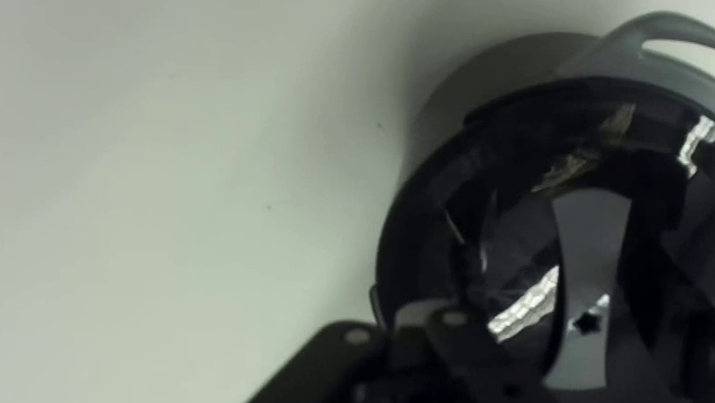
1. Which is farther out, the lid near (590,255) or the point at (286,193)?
point at (286,193)
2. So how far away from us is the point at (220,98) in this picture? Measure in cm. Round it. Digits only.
26
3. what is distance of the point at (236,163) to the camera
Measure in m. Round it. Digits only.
0.27
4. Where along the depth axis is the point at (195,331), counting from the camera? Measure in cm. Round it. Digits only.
32
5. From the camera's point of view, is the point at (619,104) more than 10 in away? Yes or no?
No.
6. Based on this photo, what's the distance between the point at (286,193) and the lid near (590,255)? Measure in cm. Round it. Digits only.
14
